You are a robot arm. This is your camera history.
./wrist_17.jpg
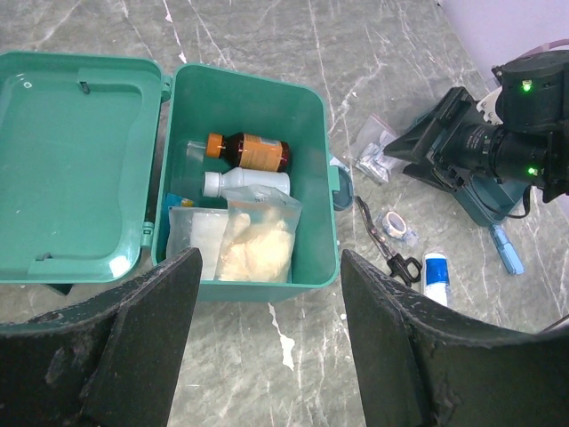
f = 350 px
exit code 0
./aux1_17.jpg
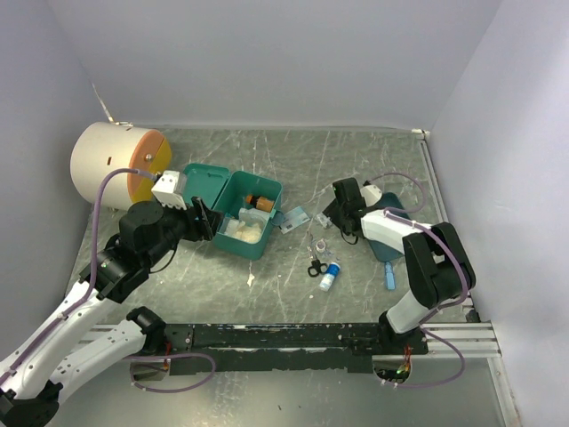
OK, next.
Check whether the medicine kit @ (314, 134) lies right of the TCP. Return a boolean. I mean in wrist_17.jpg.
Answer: true
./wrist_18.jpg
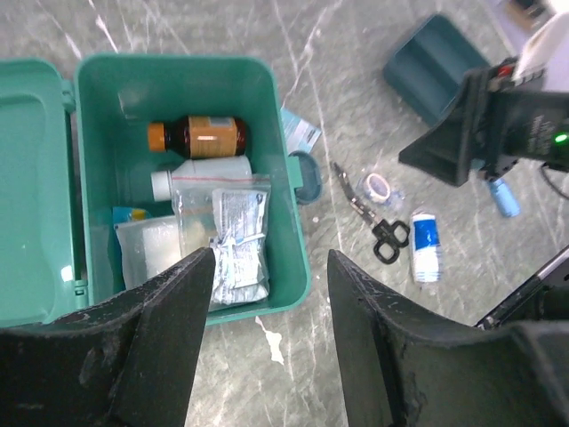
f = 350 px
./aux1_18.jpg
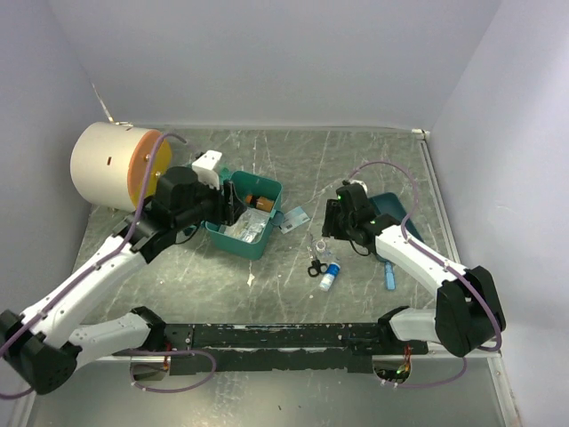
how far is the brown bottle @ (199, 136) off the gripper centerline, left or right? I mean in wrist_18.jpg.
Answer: 0.089 metres left
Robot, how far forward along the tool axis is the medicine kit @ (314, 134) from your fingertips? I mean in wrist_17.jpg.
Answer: approximately 0.234 metres
